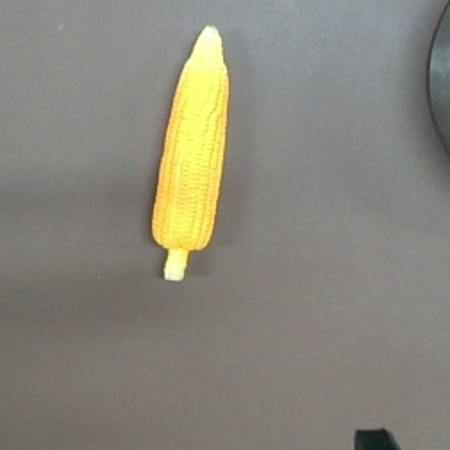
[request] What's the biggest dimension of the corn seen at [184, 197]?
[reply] 8.2 inches
